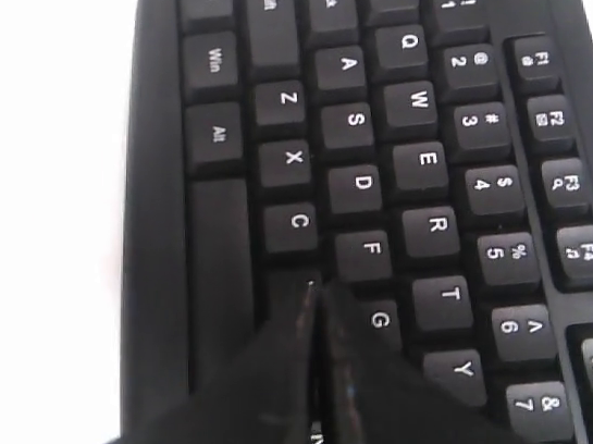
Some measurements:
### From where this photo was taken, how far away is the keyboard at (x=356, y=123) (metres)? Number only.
0.155

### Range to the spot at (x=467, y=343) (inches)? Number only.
5.6

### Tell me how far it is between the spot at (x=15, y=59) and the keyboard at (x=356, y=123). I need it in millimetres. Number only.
121

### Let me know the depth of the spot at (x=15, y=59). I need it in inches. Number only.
7.3

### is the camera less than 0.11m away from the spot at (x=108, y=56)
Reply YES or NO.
NO

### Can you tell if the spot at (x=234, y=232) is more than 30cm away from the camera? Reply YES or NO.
NO

